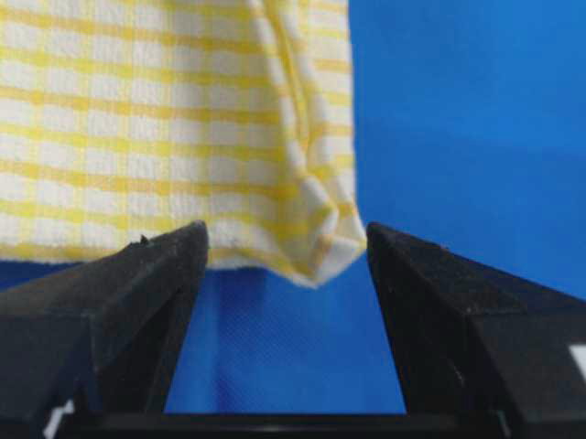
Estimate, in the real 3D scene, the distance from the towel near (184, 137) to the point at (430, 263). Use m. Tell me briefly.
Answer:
The distance of the towel near (184, 137) from the point at (430, 263) is about 0.105 m.
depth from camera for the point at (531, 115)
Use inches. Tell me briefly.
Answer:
Seen from the camera, the point at (531, 115) lies at a depth of 9.6 in.
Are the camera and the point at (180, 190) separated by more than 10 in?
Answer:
No.
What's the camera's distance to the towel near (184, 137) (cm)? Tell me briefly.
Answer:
In camera coordinates, the towel near (184, 137) has a depth of 19.7 cm.
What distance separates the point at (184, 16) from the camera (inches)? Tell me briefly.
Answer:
The point at (184, 16) has a depth from the camera of 8.0 in.
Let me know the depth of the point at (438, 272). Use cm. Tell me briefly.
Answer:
The distance between the lens and the point at (438, 272) is 11.6 cm.
